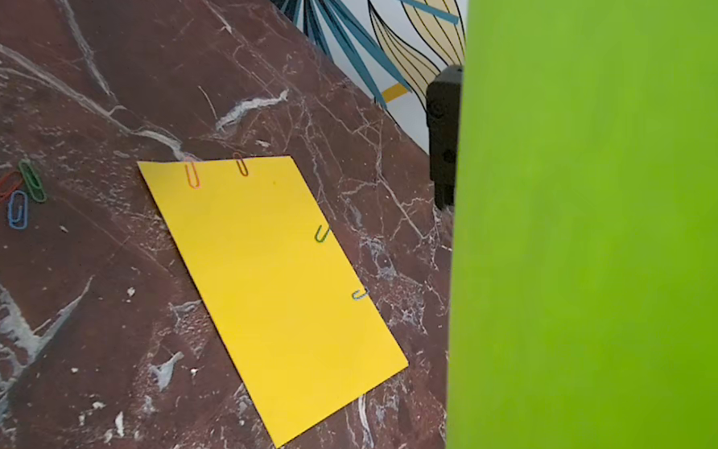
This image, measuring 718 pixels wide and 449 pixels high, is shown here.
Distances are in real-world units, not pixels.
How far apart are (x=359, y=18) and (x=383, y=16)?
3.2 centimetres

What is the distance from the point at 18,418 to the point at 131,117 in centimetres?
22.3

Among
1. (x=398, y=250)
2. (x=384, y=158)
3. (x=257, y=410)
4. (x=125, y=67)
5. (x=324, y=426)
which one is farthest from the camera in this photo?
(x=384, y=158)

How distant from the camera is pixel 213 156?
0.472m

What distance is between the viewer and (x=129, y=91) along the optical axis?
1.491 feet

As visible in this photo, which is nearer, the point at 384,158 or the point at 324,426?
the point at 324,426

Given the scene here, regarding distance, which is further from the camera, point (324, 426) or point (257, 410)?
point (324, 426)

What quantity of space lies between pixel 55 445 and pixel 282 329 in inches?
6.18

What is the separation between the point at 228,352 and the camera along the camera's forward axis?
0.376 meters

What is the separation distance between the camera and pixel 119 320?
345 millimetres

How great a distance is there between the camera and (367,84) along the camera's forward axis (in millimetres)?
747

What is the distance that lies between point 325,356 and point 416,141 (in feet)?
1.349

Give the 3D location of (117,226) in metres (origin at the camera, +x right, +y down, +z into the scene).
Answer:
(-0.152, 0.002, 0.380)

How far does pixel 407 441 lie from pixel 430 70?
45.7 centimetres

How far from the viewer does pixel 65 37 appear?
0.446 metres

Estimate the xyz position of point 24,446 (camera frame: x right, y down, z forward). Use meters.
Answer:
(-0.155, 0.099, 0.283)

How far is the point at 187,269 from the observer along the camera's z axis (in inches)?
15.51

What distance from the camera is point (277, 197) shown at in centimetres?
49.1

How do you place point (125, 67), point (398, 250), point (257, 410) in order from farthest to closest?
point (398, 250) → point (125, 67) → point (257, 410)

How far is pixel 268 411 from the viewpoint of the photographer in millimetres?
370

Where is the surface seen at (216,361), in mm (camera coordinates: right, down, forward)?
(-88, 84, 369)

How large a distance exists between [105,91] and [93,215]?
0.365 ft
